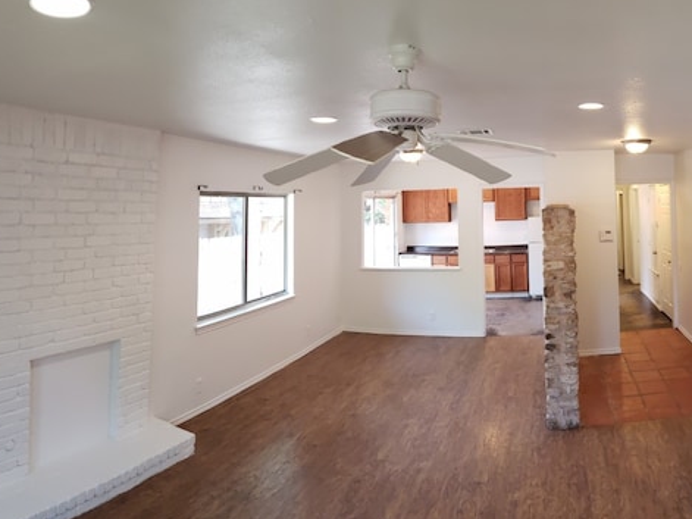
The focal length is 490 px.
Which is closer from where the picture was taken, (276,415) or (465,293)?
(276,415)

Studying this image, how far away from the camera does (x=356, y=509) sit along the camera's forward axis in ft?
8.71

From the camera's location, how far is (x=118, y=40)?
1.71 meters

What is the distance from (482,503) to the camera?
2.63m

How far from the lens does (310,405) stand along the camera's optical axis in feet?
13.7

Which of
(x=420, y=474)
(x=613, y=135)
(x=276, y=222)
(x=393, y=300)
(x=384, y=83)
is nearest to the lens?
(x=384, y=83)

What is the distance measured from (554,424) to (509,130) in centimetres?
217

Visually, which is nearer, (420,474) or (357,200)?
(420,474)

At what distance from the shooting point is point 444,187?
6.10m

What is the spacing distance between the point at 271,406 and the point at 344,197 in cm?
323

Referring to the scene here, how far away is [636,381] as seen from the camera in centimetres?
429

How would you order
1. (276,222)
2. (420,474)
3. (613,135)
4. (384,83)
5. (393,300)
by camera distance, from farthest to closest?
1. (393,300)
2. (276,222)
3. (613,135)
4. (420,474)
5. (384,83)

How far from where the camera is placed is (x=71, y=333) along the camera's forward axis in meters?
3.12

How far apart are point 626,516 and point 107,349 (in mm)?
3280

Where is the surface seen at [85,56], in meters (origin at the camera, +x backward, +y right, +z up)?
(-1.89, -0.97, 0.76)

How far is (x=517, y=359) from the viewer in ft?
16.9

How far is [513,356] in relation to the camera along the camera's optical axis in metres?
5.27

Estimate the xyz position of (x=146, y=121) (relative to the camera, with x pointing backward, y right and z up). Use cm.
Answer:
(-320, -127, 88)

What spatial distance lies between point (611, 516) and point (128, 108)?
134 inches

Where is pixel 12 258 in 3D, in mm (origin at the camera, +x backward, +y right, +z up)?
(-2822, -1838, 8)

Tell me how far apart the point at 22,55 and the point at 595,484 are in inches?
136

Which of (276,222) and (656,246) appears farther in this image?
(656,246)

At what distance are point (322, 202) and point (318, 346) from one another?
5.82 ft
